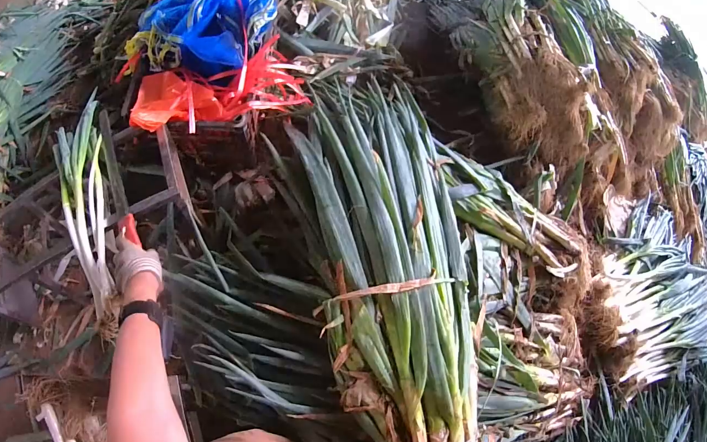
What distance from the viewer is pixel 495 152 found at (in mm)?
1121

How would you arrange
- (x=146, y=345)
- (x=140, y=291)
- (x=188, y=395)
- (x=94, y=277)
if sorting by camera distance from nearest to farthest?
(x=146, y=345) < (x=140, y=291) < (x=94, y=277) < (x=188, y=395)

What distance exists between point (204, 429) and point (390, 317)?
1.842 feet

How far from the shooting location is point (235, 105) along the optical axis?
713 mm

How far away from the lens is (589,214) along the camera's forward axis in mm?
1128

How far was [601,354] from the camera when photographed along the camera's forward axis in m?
0.888

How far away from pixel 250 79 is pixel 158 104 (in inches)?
9.05

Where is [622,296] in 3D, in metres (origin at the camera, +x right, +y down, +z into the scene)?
(1.016, 0.266, 0.952)

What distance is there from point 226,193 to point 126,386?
0.731m

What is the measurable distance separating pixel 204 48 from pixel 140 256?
53.0 cm

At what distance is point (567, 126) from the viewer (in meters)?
0.978

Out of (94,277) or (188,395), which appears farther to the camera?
(188,395)

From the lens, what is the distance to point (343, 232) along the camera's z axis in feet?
1.966

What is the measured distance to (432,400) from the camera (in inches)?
19.30

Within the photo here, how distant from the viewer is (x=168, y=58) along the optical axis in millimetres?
709

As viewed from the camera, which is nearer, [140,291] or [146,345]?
[146,345]

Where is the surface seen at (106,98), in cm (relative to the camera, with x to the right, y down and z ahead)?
(-100.0, -51.6, 103.6)

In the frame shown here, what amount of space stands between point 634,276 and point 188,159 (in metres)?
1.642

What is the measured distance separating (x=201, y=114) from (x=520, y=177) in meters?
0.992

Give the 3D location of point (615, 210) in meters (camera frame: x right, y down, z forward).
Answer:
(1.249, -0.069, 1.260)

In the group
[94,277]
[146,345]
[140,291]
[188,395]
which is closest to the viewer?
[146,345]

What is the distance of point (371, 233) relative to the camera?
0.603m
